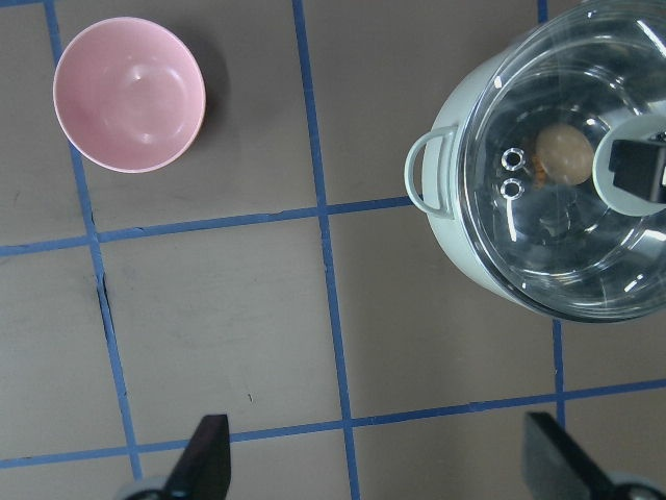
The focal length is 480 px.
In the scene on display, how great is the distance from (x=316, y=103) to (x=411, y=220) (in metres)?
0.154

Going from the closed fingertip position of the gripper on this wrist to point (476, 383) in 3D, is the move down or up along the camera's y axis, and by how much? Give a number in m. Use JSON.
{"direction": "down", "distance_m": 0.091}

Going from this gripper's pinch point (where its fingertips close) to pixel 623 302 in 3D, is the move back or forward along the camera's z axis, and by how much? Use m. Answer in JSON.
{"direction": "forward", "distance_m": 0.233}

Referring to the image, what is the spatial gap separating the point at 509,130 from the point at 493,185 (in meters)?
0.053

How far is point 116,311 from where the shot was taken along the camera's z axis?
1.679 feet

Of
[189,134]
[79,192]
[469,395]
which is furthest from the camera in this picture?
[469,395]

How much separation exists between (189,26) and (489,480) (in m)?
0.585

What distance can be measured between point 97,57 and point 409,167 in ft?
1.003

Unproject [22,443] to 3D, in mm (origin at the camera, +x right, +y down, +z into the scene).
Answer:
(-349, 215, 530)

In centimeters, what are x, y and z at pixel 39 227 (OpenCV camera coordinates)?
(-30.9, -2.2, 49.7)

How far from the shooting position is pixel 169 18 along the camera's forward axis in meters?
0.472

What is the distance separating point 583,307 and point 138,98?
17.71 inches

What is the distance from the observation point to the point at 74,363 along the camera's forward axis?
0.519m

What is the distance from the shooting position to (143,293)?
0.510m

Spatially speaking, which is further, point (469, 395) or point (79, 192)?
point (469, 395)

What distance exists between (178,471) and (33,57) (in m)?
0.507

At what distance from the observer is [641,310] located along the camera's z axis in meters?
0.385

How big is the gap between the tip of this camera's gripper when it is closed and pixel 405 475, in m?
0.439

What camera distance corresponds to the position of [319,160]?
49.5 cm

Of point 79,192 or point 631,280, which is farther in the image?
point 79,192

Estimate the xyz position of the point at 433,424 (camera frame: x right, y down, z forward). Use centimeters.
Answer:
(10.7, 19.6, 53.9)

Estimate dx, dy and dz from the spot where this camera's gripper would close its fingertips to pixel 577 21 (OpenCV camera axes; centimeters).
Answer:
(16.7, -22.9, 19.8)

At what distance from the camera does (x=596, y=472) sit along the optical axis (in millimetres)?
112

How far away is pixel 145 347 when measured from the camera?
0.518 m

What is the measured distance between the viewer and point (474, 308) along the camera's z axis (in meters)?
0.521

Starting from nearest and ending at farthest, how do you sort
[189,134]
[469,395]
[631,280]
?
[631,280], [189,134], [469,395]

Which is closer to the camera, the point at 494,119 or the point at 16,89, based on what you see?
the point at 494,119
